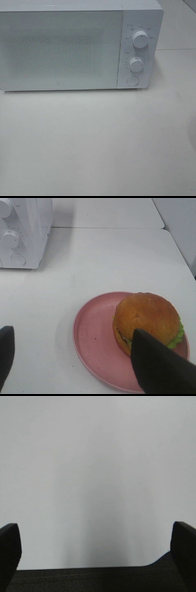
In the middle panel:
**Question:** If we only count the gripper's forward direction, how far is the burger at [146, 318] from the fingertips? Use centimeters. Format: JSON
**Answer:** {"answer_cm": 18.0}

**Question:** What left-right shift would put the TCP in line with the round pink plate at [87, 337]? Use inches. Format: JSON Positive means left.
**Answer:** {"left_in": -1.2}

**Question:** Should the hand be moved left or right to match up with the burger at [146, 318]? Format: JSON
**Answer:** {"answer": "right"}

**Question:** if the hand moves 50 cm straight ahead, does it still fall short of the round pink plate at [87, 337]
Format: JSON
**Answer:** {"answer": false}

